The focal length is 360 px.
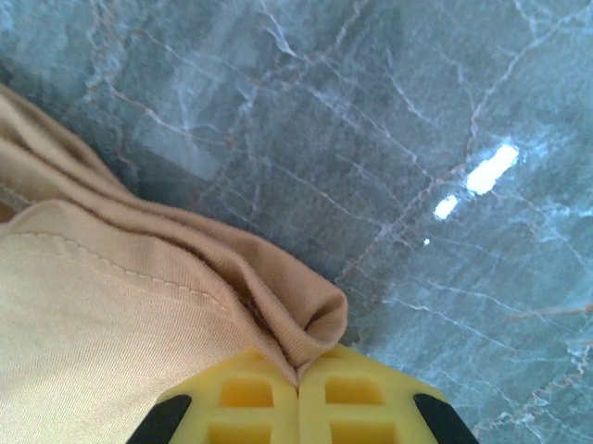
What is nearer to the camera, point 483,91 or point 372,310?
point 483,91

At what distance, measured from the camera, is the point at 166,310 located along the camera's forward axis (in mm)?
85

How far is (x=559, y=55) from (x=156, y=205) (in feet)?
0.281

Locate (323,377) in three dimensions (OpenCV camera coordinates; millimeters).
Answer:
(5, 31, 70)

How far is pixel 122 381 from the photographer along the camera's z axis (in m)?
0.094

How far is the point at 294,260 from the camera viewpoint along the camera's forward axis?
8.3 centimetres

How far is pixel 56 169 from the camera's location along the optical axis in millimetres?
77

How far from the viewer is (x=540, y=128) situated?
0.071 metres

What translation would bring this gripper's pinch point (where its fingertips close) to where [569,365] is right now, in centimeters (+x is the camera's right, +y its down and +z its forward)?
(7.0, 0.3, 0.0)

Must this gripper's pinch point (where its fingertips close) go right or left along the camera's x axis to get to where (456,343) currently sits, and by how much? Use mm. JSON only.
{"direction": "right", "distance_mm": 40}

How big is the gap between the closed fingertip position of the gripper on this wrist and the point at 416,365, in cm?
3.1

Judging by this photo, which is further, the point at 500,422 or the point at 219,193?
the point at 500,422

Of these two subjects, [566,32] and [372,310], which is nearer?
[566,32]

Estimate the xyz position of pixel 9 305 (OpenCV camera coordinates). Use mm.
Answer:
(-72, 21, 89)

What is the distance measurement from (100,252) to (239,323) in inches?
1.40

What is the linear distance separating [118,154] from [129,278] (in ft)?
0.093

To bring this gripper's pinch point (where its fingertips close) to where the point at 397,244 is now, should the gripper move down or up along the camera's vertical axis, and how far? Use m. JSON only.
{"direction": "up", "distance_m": 0.029}

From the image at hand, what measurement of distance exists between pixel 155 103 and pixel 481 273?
0.267 ft

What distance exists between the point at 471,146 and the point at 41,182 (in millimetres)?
92

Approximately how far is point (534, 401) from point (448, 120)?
8.3cm

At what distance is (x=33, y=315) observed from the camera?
0.293ft

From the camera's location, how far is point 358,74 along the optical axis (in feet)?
0.228

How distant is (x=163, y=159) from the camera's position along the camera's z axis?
0.256ft

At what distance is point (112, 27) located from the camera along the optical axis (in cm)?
6.9

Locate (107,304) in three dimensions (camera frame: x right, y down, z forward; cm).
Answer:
(-4.6, 2.1, 8.6)
